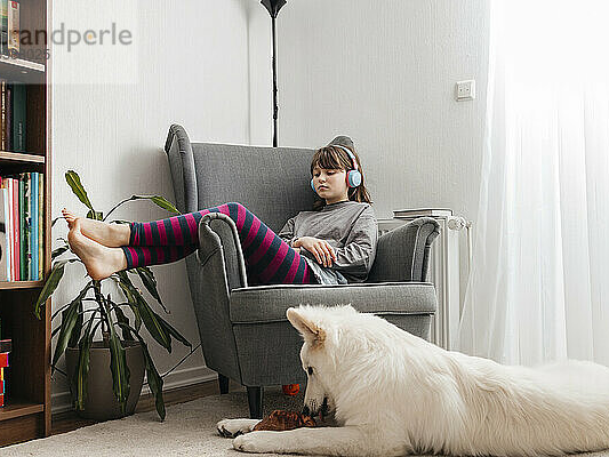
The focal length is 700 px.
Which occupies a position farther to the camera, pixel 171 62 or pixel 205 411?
pixel 171 62

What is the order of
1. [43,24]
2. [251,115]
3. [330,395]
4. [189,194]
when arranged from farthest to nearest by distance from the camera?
[251,115]
[189,194]
[43,24]
[330,395]

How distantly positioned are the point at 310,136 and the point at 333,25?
1.87 feet

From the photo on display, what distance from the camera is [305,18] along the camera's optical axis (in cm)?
366

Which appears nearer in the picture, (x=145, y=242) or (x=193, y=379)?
(x=145, y=242)

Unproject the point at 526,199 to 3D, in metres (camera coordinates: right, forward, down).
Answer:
(0.90, 2.87, -0.12)

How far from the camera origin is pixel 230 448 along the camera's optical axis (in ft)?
6.22

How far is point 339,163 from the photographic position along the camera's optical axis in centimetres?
285

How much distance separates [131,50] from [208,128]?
20.9 inches

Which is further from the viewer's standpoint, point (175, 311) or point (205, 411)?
point (175, 311)

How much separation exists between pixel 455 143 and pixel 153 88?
1.34 m

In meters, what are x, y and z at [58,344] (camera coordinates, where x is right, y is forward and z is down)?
(-0.78, 2.25, 0.37)

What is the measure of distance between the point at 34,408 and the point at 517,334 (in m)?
1.84

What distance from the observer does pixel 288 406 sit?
8.36ft

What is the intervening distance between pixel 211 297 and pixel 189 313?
33.0 inches

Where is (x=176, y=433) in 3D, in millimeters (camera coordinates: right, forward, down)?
(-391, 2151, 626)

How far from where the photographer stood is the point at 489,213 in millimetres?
2974

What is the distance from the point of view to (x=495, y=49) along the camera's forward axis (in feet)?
9.76

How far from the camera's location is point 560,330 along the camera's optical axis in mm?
2770

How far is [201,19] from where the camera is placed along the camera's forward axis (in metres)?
3.28

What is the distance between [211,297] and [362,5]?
6.12ft

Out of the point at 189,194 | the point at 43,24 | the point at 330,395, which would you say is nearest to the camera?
the point at 330,395

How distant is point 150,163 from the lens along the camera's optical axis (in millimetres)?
2961
